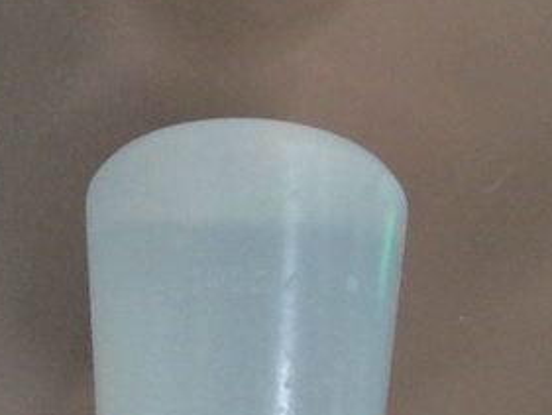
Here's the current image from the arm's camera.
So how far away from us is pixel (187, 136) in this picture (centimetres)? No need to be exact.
15
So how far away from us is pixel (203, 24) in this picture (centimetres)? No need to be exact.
22
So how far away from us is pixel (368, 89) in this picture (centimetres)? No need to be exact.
25
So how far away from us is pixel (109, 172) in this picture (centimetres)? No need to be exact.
16
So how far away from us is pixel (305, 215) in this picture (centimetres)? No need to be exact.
14
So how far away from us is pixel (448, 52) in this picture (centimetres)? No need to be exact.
26
